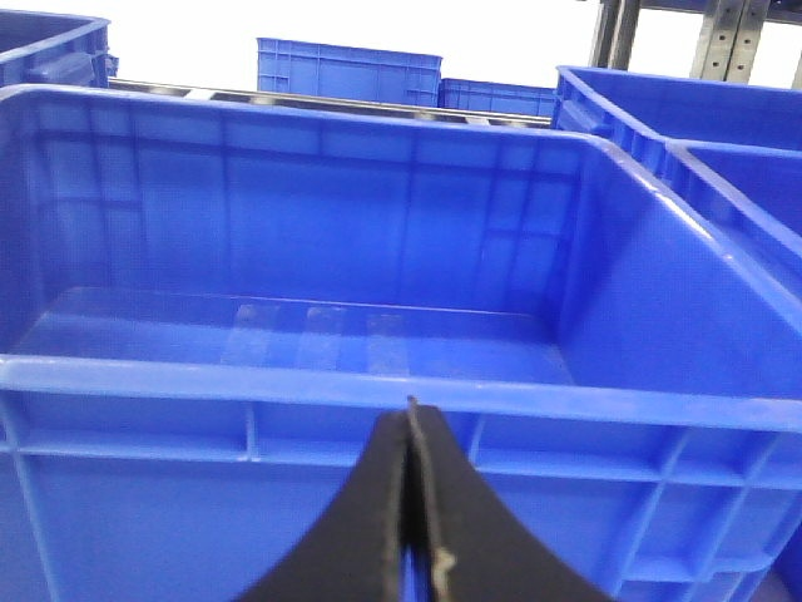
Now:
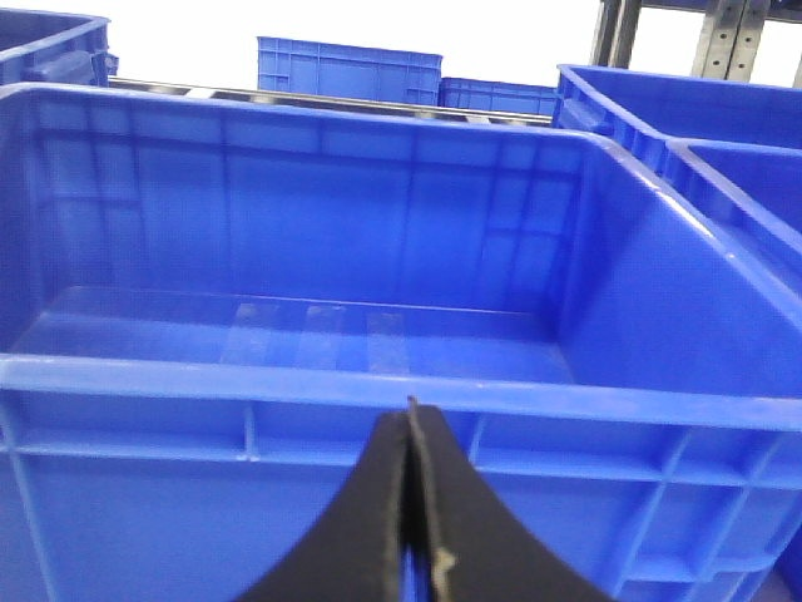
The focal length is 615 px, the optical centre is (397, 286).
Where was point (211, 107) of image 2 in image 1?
[211, 108]
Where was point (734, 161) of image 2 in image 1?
[733, 162]
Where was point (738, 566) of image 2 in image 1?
[737, 566]
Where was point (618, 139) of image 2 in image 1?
[617, 141]
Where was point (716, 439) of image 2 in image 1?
[714, 440]
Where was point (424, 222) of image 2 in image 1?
[423, 223]
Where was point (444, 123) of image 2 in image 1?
[443, 124]
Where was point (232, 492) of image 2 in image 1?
[233, 492]
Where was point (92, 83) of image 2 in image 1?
[92, 84]
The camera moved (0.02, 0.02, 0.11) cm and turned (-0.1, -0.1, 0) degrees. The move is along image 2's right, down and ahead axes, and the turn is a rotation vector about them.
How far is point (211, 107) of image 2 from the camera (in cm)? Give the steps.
Match in image 1: (211, 108)
Lens distortion: small
Without the rotation = (211, 108) rotated by (0.1, 0.1, 0) degrees = (212, 107)
Parallax in x = 212 - 211 = 1 px, too small to triangulate
Estimated depth ~ 43.9 cm
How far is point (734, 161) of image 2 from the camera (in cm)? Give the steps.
Match in image 1: (733, 162)
Lens distortion: small
Without the rotation = (733, 162) rotated by (0.1, 0.1, 0) degrees = (735, 161)
Parallax in x = 735 - 734 = 1 px, too small to triangulate
Estimated depth ~ 47.9 cm
